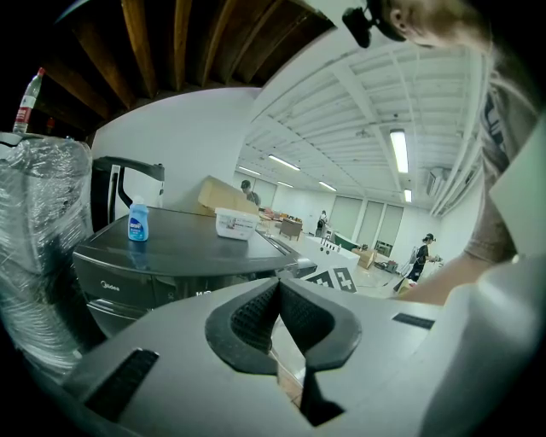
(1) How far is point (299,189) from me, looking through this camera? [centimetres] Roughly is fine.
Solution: roughly 538 cm
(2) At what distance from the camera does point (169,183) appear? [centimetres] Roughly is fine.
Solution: roughly 117 cm
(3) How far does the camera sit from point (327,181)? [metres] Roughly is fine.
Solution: roughly 4.64 m
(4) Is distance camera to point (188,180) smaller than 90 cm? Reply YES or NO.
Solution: NO
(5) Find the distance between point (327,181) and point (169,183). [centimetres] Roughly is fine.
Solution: roughly 480 cm
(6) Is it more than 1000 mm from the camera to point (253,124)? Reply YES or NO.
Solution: YES
